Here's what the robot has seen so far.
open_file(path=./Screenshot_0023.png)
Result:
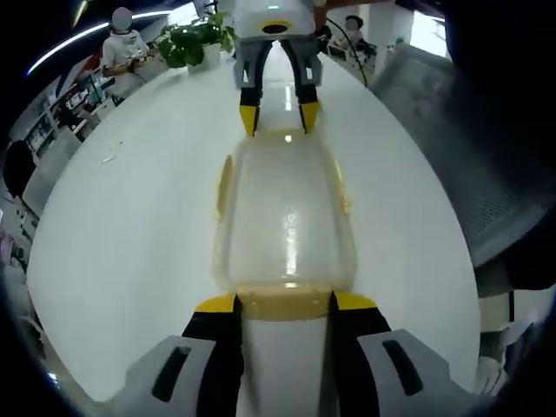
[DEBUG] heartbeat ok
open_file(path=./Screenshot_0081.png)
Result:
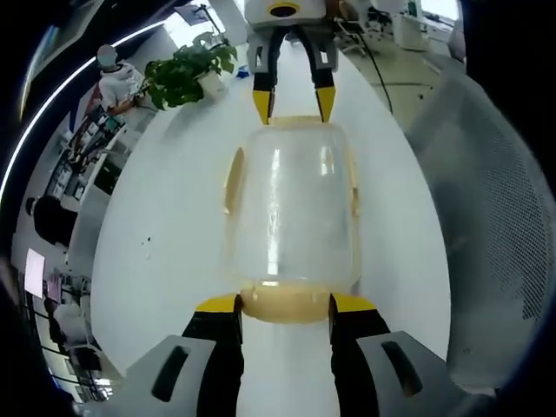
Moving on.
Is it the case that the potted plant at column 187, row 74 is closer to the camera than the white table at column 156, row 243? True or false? False.
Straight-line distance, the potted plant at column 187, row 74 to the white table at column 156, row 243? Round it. Approx. 54 cm.
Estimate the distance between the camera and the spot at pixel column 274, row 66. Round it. Approx. 17 cm.
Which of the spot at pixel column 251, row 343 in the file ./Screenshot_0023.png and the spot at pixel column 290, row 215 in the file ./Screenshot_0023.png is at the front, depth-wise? The spot at pixel column 251, row 343 in the file ./Screenshot_0023.png.
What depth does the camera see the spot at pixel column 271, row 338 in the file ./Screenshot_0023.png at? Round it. Approx. 11 cm.
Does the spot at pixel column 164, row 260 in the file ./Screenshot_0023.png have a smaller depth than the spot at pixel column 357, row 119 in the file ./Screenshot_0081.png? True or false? True.
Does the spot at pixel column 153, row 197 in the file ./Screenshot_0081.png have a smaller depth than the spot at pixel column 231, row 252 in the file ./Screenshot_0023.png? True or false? False.
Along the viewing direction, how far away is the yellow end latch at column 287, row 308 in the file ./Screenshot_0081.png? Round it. Approx. 11 cm.
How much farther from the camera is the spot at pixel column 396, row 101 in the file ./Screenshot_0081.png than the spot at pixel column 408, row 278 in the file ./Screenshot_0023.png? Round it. 118 cm.
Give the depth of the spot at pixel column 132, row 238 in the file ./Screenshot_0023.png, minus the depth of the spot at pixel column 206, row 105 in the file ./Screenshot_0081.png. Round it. -44 cm.
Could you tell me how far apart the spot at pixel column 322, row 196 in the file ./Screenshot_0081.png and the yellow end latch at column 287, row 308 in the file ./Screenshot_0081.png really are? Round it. Approx. 13 cm.
